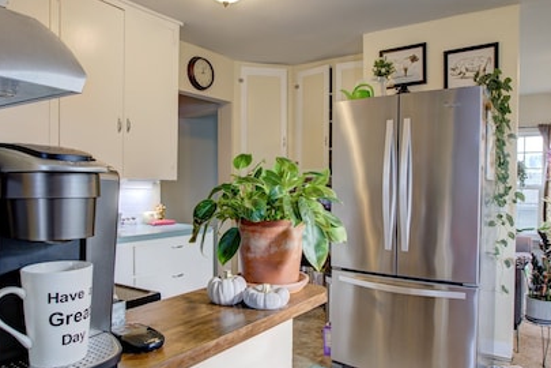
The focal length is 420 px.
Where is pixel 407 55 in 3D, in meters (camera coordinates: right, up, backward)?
(1.04, 1.01, -3.24)

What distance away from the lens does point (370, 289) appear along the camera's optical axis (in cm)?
260

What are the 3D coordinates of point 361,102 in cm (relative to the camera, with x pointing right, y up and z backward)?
(55, 52, -266)

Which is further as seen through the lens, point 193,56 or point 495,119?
point 193,56

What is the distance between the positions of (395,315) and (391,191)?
0.75 metres

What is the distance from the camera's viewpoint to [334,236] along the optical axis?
1.14 meters

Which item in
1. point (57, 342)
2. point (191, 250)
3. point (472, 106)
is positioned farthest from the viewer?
point (191, 250)

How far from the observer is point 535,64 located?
4221 millimetres

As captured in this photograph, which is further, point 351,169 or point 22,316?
point 351,169

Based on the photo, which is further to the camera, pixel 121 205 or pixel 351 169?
pixel 121 205

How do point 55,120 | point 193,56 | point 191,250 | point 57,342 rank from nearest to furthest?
point 57,342 < point 55,120 < point 191,250 < point 193,56

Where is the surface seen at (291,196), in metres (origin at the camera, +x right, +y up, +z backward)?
(0.05, -0.03, -1.11)

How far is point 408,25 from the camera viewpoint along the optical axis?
10.6 ft

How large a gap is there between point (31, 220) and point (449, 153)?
7.15 feet

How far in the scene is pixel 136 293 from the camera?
55.2 inches

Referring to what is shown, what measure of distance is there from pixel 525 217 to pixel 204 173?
4412 millimetres

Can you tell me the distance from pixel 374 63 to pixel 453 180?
129cm

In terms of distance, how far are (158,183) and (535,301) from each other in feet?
10.1

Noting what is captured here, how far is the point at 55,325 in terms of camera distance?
630 millimetres

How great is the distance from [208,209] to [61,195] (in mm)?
488

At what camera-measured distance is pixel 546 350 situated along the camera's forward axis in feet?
9.58

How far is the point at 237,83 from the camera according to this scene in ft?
14.2

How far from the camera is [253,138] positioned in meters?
4.29
